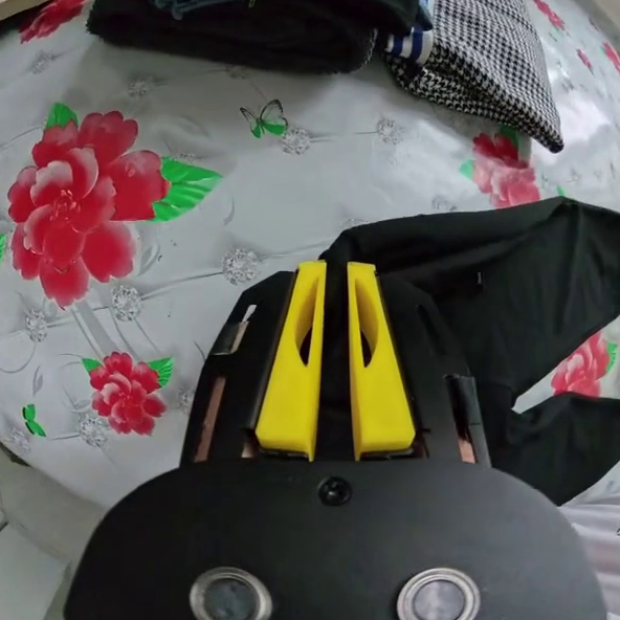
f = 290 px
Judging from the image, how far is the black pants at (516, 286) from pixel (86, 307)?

48.7 cm

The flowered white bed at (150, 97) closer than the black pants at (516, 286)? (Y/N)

Y

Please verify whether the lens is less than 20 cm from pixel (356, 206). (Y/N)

N

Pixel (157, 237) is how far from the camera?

24.8 cm

